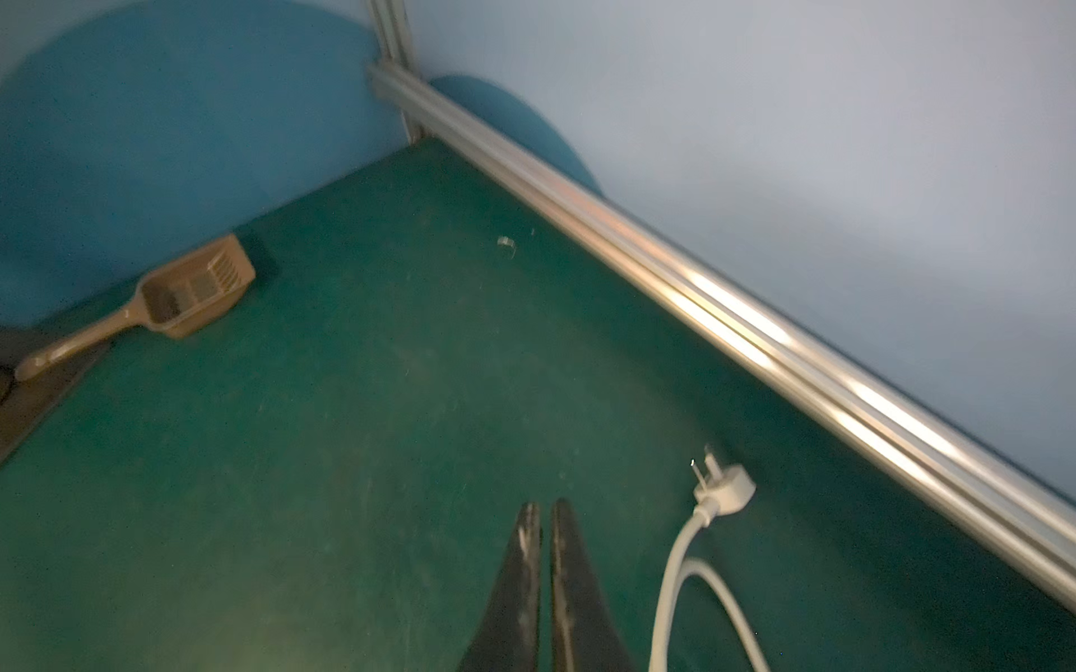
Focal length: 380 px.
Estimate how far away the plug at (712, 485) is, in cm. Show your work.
True size ~ 4.0 cm
Edges: (694, 496), (742, 467)
Apparent size = sqrt((742 - 694)**2 + (496 - 467)**2) = 56 px
Distance = focal length * true size / apparent size = 380 * 4.0 / 56 = 27.1 cm
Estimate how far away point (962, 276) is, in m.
0.218
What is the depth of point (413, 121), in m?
0.573
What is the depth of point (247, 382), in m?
0.351
